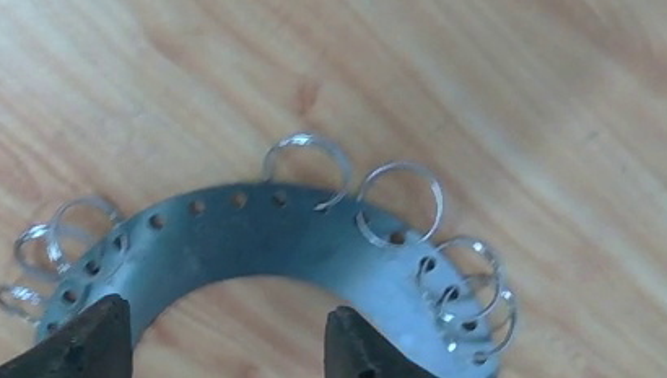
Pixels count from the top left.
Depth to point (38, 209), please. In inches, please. Roughly 7.3 inches.
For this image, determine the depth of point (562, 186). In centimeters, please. Roughly 20.0 centimeters.
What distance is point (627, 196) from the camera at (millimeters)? Roughly 203 millimeters.
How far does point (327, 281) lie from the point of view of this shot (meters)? Roughly 0.198 meters.
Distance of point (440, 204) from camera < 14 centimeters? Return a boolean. False
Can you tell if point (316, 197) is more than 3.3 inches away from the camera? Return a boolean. True
